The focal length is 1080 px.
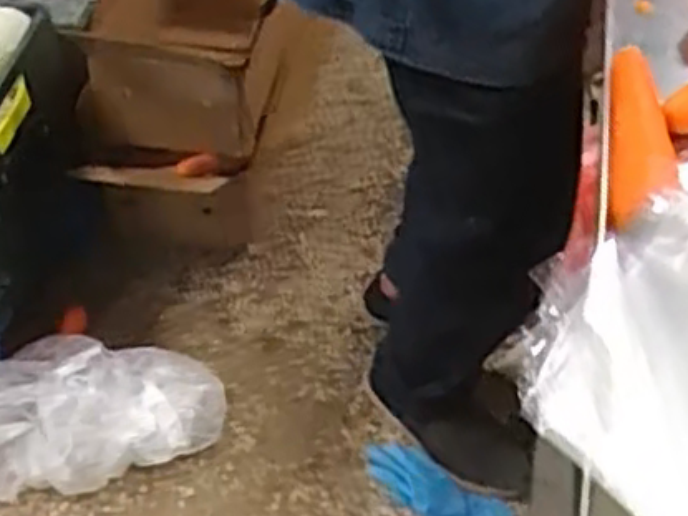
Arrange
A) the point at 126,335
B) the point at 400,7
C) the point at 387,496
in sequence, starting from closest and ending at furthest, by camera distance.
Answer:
the point at 400,7, the point at 387,496, the point at 126,335

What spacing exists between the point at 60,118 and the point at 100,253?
263 millimetres

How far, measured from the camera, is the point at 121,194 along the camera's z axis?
5.490 ft

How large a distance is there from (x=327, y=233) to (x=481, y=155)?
0.760m

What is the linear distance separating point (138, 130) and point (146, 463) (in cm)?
48.1

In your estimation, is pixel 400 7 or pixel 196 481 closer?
pixel 400 7

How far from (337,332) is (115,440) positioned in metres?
0.386

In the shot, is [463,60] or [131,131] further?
[131,131]

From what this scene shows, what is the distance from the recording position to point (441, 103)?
1032 millimetres

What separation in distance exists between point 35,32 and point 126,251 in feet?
1.391

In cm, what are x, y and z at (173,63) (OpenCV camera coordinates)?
(-24.4, -27.7, 152.0)

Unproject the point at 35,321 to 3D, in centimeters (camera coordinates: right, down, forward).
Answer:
(-50.1, 10.2, 175.0)

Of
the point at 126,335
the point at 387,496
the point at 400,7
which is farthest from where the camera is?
the point at 126,335

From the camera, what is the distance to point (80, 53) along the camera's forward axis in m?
1.493

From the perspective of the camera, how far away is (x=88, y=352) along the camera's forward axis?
155.4cm

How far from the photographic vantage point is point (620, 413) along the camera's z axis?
1.864ft

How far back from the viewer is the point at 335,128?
1.939 m

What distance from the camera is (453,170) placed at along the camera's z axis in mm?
1084

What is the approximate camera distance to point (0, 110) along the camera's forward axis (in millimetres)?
1435

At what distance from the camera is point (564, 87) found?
988mm

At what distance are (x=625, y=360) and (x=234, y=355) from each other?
3.699ft

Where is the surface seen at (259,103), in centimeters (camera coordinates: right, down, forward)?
(-12.8, -23.2, 161.5)

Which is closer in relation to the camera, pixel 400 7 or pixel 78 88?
pixel 400 7
